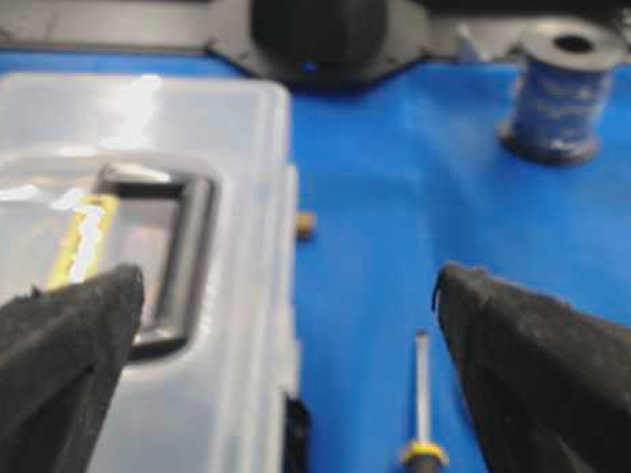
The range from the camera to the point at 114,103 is 45 cm.
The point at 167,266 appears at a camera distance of 36 cm.
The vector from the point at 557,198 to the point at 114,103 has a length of 33 cm.
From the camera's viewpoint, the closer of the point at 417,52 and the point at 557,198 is the point at 557,198.
